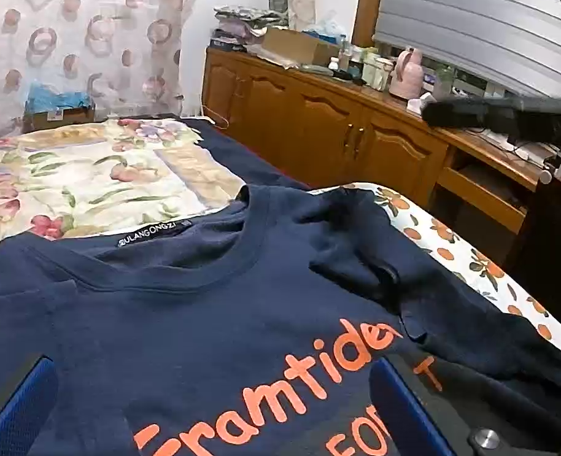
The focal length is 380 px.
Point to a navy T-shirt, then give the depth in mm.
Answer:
(160, 333), 187 mm

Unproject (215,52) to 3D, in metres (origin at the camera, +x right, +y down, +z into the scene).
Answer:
(-0.324, -0.969, 1.900)

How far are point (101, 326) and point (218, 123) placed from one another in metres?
1.938

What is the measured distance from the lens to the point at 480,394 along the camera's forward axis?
0.197 meters

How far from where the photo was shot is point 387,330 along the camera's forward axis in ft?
0.736

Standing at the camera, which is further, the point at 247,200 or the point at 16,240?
the point at 247,200

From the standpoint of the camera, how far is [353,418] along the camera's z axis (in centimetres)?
17.2

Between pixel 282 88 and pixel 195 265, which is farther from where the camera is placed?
pixel 282 88

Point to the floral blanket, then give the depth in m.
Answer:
(50, 192), 0.748 m

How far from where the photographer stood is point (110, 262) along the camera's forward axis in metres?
0.223

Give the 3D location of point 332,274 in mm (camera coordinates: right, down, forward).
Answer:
(38, 33, 271)

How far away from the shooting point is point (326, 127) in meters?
1.492

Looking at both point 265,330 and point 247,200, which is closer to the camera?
point 265,330

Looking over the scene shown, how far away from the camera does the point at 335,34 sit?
68.72 inches

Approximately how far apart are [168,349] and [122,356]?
0.024 m

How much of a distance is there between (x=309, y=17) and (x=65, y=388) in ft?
6.752

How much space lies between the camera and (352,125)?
1406 millimetres

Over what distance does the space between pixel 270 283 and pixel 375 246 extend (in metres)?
0.097

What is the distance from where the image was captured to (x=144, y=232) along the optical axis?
0.255 m
